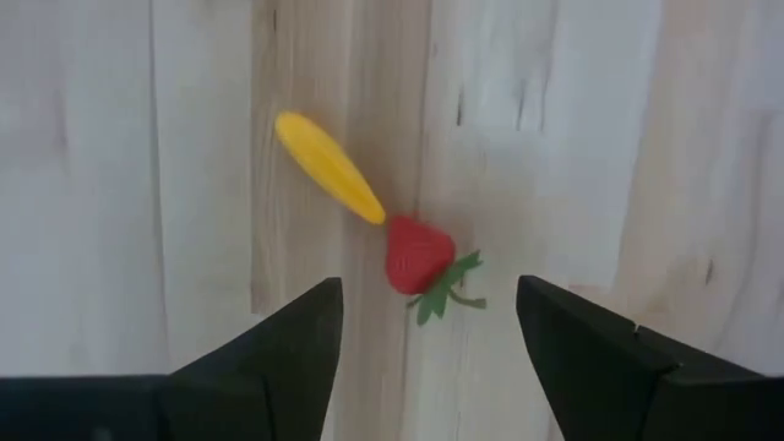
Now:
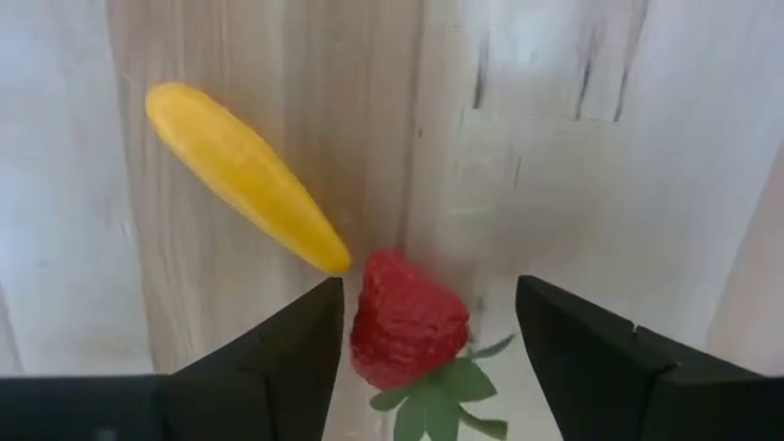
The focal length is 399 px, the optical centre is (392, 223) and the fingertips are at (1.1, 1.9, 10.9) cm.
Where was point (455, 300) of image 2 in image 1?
[448, 240]
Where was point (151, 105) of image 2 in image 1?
[278, 124]
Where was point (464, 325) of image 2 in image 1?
[454, 253]
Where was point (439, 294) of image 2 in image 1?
[438, 237]
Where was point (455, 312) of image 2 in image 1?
[448, 247]
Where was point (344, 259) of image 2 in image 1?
[383, 216]
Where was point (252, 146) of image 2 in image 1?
[334, 147]
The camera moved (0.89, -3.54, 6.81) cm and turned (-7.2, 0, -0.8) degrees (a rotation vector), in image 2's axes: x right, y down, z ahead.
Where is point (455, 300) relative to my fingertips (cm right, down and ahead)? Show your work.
Match in image 1: (448, 240)
Lens distortion: small
Without the rotation = (448, 240) rotated by (7.2, 0, 0.8) degrees = (448, 191)
Parallax in y = 191 - 300 = -109 px
Pixels from centre = 191 - 223 = -32 px
Depth = (focal length * move down - pixels from centre * move ahead) / parallax = (399 * (-3.54) - (-32) * 6.81) / (-109) = (-1412.46 - (-217.92)) / (-109) = -1194.54 / (-109) = 11.0 cm
Right of the camera = (x - centre x) * depth / focal length = (455 - 392) * 11.0 / 399 = 1.7 cm
Down from the camera = (y - centre y) * depth / focal length = (300 - 223) * 11.0 / 399 = 2.1 cm
From the fingertips = (right, down, depth) - fingertips = (1.7, 2.1, 11.0) - (1.1, 1.9, 10.9) = (0.6, 0.2, 0.1) cm
If I closed now, would that point be between the fingertips? yes
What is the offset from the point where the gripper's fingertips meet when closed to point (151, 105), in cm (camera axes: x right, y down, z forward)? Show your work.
Match in image 1: (278, 124)
Lens distortion: small
Without the rotation = (278, 124) rotated by (7.2, 0, 0.8) degrees = (275, 67)
Parallax in x = 275 - 151 = 124 px
Pixels from centre = 275 - 392 = -117 px
Depth = (focal length * move right - pixels from centre * move ahead) / parallax = (399 * 0.89 - (-117) * 6.81) / 124 = (355.11 - (-796.77)) / 124 = 1151.88 / 124 = 9.3 cm
Right of the camera = (x - centre x) * depth / focal length = (151 - 392) * 9.3 / 399 = -5.6 cm
Down from the camera = (y - centre y) * depth / focal length = (105 - 223) * 9.3 / 399 = -2.8 cm
From the fingertips = (right, down, depth) - fingertips = (-5.6, -2.8, 9.3) - (1.1, 1.9, 10.9) = (-6.7, -4.7, -1.6) cm
If I closed now, would that point be between the fingertips? no
